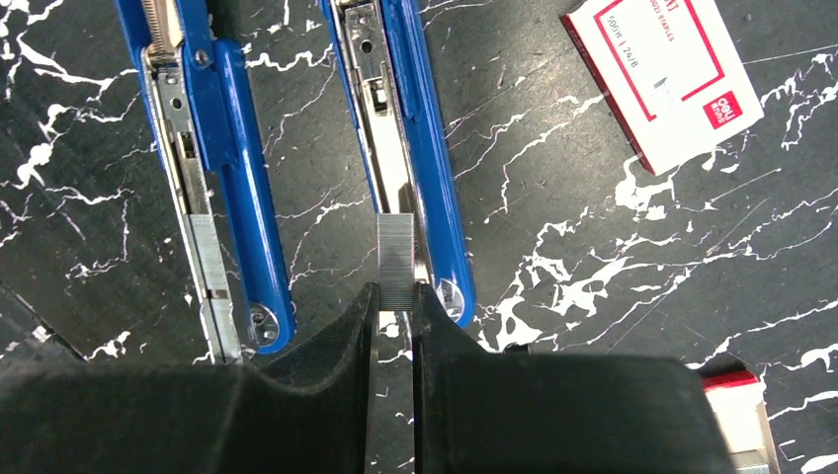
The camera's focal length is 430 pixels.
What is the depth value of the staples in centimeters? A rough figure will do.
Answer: 14cm
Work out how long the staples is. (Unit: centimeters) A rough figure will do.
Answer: 3cm
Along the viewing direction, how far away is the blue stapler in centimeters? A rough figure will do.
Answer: 17cm
